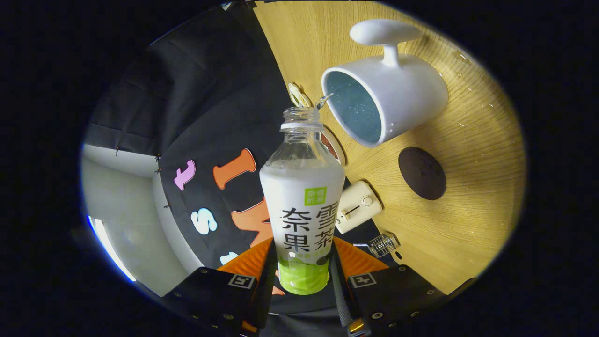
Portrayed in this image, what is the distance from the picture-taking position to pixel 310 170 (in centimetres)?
8.4

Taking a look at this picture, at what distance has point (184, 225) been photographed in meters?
0.79

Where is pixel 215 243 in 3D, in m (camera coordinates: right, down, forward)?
(-0.527, 0.468, 0.715)

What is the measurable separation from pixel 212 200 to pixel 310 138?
846 millimetres

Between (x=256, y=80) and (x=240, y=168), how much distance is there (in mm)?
667

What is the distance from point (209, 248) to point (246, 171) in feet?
2.08

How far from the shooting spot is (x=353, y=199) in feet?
1.25

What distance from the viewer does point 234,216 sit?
696 mm

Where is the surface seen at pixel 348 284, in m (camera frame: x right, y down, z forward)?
(0.026, 0.072, 0.062)

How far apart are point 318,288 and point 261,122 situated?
811mm

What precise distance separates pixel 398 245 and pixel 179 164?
1.34 m

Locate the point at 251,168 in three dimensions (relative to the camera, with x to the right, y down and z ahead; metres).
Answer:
(-0.253, -0.033, 0.718)

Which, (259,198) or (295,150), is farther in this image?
(259,198)

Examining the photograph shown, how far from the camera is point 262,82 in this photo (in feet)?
2.56

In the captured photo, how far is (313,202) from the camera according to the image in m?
0.09

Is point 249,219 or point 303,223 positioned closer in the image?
point 303,223

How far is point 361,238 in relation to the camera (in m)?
0.61

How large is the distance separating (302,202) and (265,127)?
0.74 metres

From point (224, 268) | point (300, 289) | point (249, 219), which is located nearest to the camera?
point (224, 268)

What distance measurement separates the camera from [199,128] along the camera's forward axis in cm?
81.4

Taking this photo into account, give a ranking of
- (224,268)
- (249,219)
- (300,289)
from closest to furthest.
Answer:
(224,268) < (300,289) < (249,219)

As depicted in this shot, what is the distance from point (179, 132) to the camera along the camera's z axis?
2.619ft

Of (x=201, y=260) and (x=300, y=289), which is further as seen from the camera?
(x=201, y=260)
